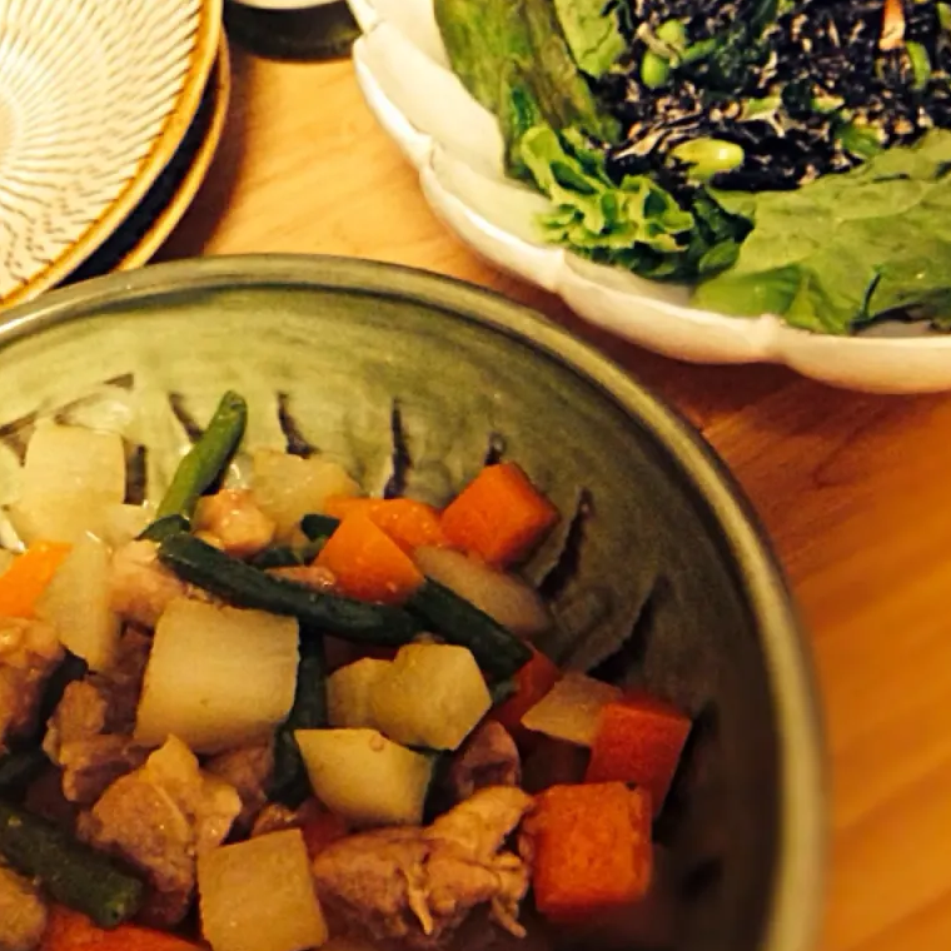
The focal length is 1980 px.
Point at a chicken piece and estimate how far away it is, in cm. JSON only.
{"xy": [428, 875], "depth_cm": 29.4}
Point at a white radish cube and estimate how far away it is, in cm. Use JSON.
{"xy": [218, 676], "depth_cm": 32.1}
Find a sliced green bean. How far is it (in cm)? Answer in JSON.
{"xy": [285, 595], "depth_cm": 32.5}
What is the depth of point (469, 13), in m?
0.383
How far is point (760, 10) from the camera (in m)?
0.391
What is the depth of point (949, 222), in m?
0.338
